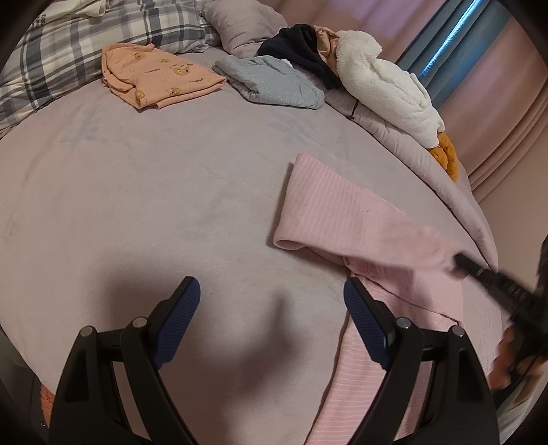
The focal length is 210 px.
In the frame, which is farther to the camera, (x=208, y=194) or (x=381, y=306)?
(x=208, y=194)

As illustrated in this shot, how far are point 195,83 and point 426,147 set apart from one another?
2.585ft

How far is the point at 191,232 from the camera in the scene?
0.567ft

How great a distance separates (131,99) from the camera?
22.1 centimetres

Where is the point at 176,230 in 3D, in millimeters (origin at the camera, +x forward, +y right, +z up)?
(167, -84, -6)

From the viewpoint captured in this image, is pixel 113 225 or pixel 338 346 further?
pixel 338 346

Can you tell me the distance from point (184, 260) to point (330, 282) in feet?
0.466

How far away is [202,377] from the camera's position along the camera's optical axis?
0.113m

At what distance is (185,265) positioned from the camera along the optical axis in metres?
0.155

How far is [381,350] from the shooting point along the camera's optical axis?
64mm

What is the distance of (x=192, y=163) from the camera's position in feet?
0.703

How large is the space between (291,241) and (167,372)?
0.153 meters

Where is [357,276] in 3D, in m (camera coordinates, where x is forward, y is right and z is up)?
(0.220, 0.094, -0.060)

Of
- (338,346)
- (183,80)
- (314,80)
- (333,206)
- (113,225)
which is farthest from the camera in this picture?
(314,80)

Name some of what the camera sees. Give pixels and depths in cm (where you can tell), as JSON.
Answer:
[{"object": "dark navy garment", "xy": [301, 51], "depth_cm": 44.5}, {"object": "plaid pillow", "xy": [69, 41]}, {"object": "fluffy white garment", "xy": [384, 86], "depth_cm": 41.7}, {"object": "folded grey-blue garment", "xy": [274, 82], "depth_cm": 38.2}]

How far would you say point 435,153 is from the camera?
639mm

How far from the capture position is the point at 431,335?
6.2 centimetres

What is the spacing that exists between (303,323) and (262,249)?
0.077 metres
